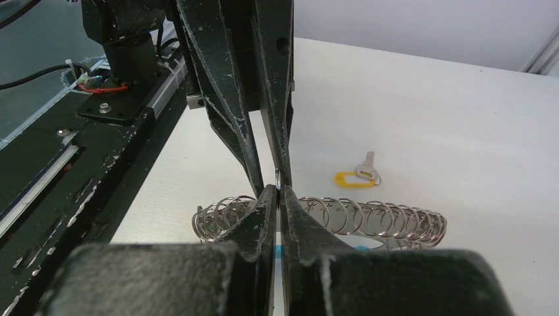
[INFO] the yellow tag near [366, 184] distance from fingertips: 8.1 inches
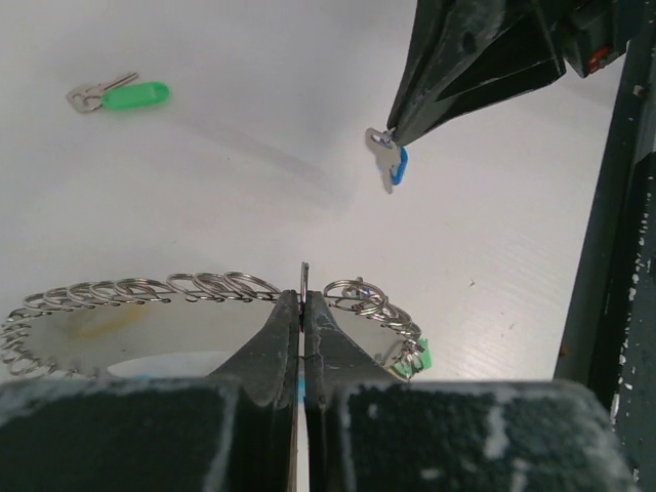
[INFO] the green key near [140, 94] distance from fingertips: 9.8 inches
